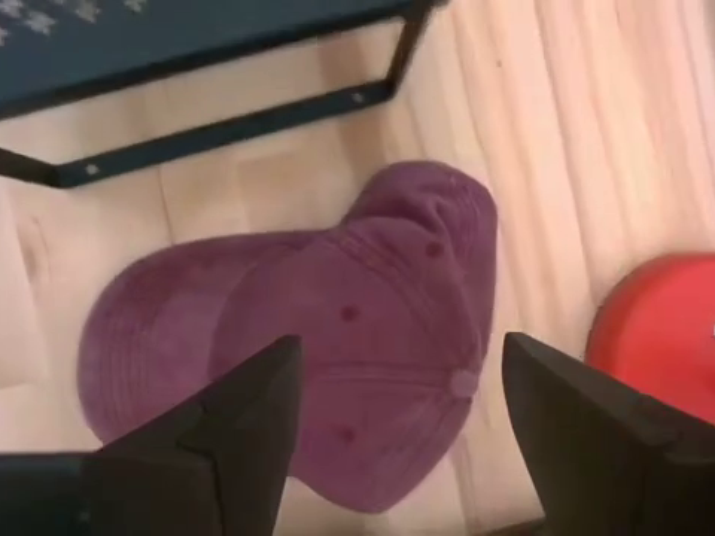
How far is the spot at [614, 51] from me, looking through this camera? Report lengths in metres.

~0.317 metres

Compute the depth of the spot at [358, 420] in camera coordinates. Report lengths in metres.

~0.257 metres

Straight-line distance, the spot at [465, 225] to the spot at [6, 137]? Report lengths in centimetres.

~28.1 centimetres

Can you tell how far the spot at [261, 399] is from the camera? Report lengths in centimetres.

~7.2 centimetres

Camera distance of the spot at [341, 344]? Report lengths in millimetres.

~256 millimetres

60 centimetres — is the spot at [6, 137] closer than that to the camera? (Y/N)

Y

